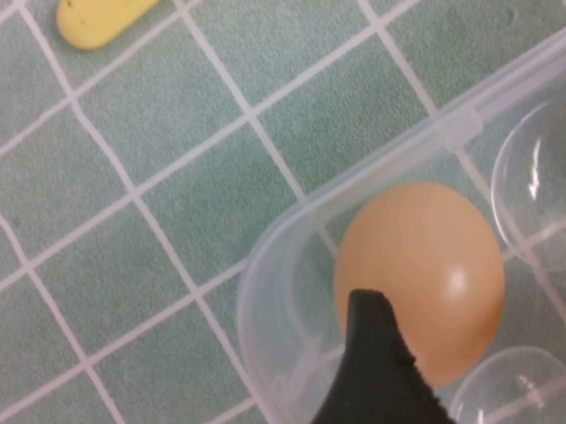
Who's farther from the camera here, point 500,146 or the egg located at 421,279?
Point 500,146
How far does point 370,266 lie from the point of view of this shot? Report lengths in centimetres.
About 13.3cm
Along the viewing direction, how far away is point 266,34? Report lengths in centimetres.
About 17.3cm
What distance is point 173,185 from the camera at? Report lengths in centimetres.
About 18.1cm
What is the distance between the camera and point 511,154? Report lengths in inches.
About 6.1in
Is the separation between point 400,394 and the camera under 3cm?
Nope
